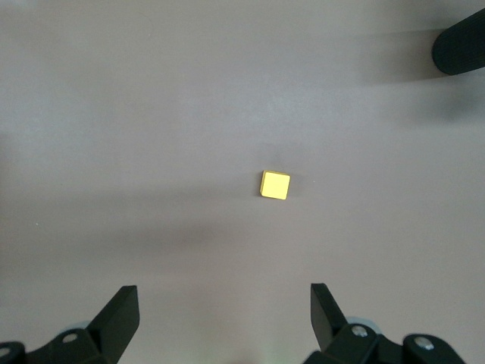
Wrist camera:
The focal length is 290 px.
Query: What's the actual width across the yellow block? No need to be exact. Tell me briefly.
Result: About 56 mm, judging by the image.
